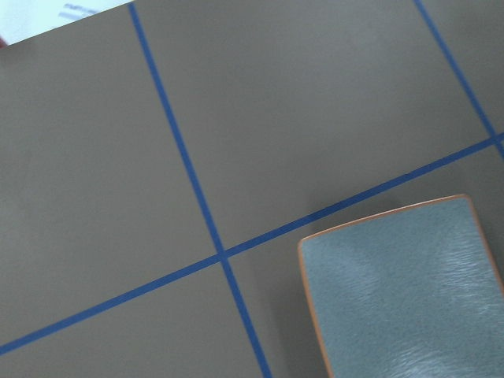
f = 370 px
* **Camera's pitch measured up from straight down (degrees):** 13
